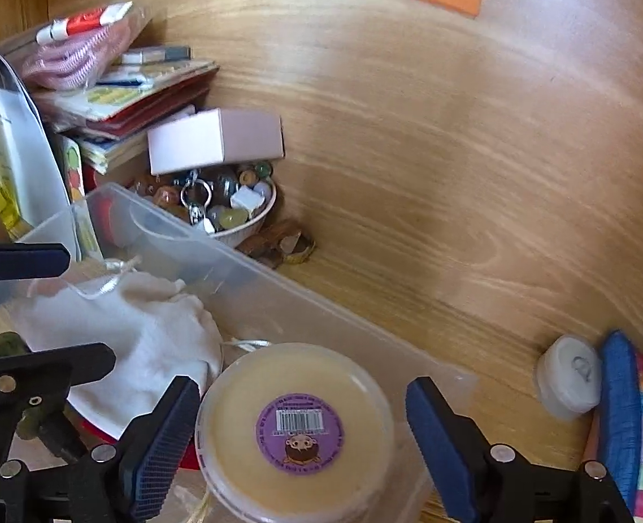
**Question:** Is the round tub at (295, 435) farther from the camera than the spot at (345, 125), or is it the other way around?
**Answer:** spot at (345, 125)

**Question:** How do the spot at (427, 409) and the spot at (523, 210) compare, which is closer to the camera?
**Answer:** spot at (427, 409)

**Question:** For this image, is the spot at (174, 361) less than 3 in away from the camera?
**Answer:** no

**Question:** Find the depth of the spot at (131, 302). In inches, please.
**Answer:** 5.6

